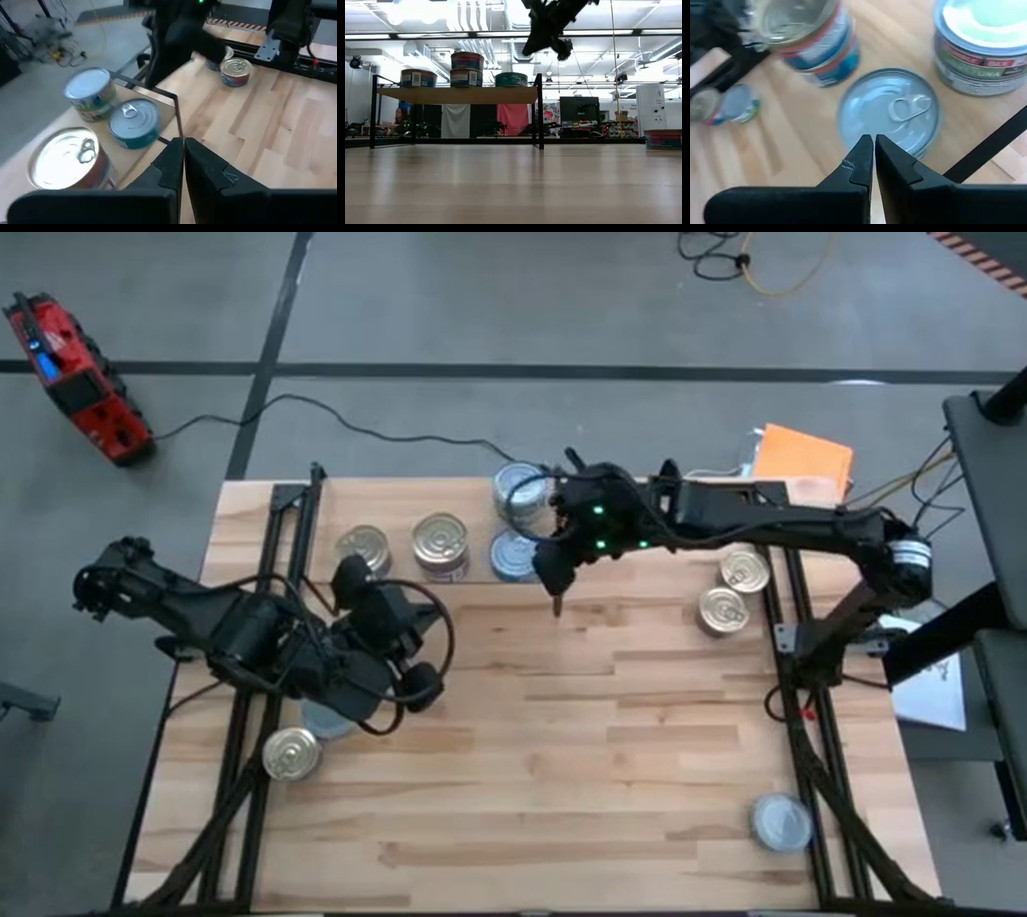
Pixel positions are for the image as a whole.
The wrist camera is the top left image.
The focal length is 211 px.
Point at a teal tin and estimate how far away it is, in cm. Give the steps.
Location: (135, 122)
Endpoints: (108, 124), (160, 124)
Size in pixels = 160 - 108 = 52 px
Actual size: about 8.4 cm
Distance = focal length * actual size / size in pixels = 211 * 8.4 / 52 = 34.1 cm
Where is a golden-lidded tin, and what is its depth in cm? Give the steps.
Location: (69, 160)
Endpoints: (30, 158), (108, 157)
Size in pixels = sqrt((108 - 30)^2 + (158 - 157)^2) = 78 px
Actual size: about 8.9 cm
Distance = focal length * actual size / size in pixels = 211 * 8.9 / 78 = 24.1 cm
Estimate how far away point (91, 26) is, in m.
2.95
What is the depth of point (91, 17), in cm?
317.4
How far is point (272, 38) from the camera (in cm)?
68.3
